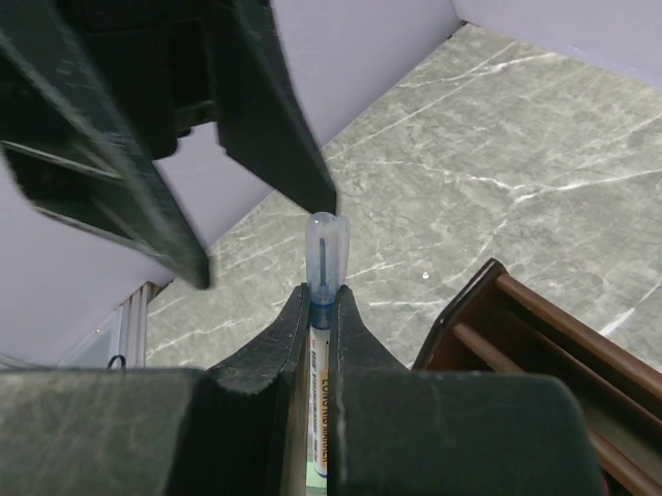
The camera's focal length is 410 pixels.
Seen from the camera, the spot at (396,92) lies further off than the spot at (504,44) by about 8.7 centimeters.
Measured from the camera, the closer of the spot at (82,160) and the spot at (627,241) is the spot at (82,160).
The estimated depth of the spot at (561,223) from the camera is 35.4 centimeters.
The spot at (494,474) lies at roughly 2.8 centimeters from the camera.
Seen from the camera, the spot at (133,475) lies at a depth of 2.8 centimeters.
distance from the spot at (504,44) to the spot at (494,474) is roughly 60.5 centimeters
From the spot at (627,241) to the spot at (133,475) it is 37.4 centimeters.
